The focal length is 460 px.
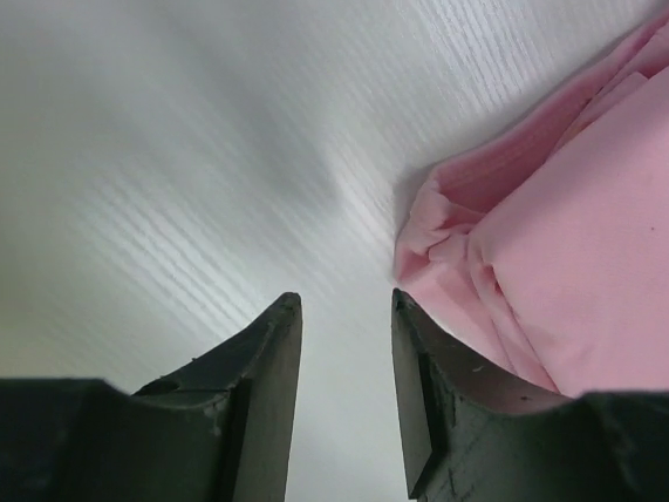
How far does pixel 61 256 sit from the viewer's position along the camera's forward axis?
0.560 ft

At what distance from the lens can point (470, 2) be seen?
0.511ft

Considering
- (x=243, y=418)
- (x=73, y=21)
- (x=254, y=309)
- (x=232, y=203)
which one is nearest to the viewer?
(x=243, y=418)

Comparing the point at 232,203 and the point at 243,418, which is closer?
the point at 243,418

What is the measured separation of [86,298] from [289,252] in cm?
8.2

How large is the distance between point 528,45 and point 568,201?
0.062m

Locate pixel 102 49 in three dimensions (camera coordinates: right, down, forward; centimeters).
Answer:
(-7.3, -6.3, 14.3)

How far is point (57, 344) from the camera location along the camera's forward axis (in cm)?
18.7

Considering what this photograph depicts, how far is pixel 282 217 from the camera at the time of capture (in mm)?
180

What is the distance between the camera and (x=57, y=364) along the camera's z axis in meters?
0.191

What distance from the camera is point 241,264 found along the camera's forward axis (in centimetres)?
18.6

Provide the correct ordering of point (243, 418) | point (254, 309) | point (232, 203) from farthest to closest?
point (254, 309) → point (232, 203) → point (243, 418)

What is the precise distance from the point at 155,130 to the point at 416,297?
12.8 cm

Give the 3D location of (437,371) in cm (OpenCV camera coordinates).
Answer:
(1.9, 2.2, 8.3)

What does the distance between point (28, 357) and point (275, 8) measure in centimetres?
16.6

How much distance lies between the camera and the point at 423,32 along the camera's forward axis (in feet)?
0.517

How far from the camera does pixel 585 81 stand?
0.174 m

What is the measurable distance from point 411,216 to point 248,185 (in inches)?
2.64

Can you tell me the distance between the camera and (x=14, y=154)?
0.152 m

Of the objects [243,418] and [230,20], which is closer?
[243,418]

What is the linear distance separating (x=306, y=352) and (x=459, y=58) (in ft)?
0.456

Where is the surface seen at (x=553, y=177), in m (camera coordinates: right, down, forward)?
(0.087, -0.029, 0.178)
